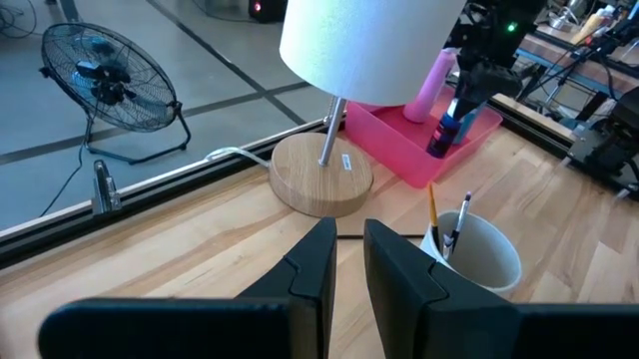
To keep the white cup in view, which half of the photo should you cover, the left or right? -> left
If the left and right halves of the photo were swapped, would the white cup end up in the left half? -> yes
